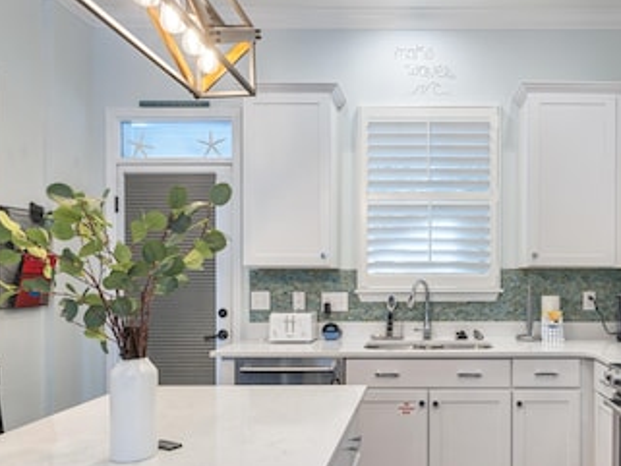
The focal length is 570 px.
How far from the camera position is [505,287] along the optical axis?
12.1ft

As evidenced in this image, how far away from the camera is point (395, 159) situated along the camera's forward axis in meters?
3.84

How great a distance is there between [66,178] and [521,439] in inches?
128

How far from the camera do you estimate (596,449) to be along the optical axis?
9.22 ft

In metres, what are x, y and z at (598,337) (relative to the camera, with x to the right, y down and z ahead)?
(1.94, 0.70, 3.49)

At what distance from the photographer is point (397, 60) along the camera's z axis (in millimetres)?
3968

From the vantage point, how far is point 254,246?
3759 mm

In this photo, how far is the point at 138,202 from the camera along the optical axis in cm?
432

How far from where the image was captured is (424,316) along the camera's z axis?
3758 millimetres

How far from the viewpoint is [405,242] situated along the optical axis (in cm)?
380

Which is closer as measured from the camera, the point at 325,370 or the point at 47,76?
the point at 325,370

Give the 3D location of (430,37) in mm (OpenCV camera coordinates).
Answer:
(840, -1324, 3929)

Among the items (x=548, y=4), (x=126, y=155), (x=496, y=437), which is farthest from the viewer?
(x=126, y=155)

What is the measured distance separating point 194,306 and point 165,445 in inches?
104

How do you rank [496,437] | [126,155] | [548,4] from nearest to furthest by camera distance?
[496,437] → [548,4] → [126,155]

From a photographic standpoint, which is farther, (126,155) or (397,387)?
(126,155)

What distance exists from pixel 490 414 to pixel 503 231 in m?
1.29

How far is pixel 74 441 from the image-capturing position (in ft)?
5.27

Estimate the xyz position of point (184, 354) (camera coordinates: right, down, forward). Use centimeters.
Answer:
(-82, 85, 408)

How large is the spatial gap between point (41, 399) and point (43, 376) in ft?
0.46

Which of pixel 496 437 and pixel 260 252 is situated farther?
pixel 260 252

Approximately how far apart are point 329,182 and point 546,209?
4.53 feet

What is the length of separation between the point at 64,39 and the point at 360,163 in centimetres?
202
